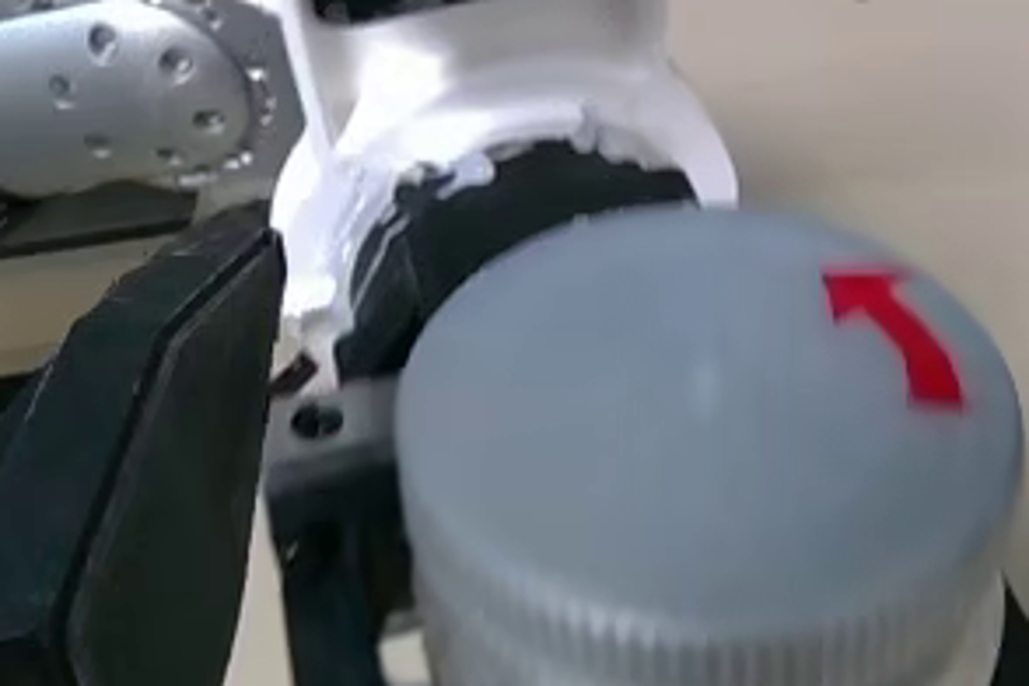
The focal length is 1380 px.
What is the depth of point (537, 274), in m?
0.120
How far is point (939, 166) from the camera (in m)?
0.421
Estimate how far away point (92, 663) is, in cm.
8.0
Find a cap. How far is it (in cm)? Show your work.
Position in the image: (701, 390)
Edge pixels: (400, 455), (1020, 455)
Apparent size = 1020 - 400 = 620 px
Real size ≈ 4.7 cm
Distance from the camera = focal length * real size / apparent size = 1380 * 4.7 / 620 = 10.5 cm
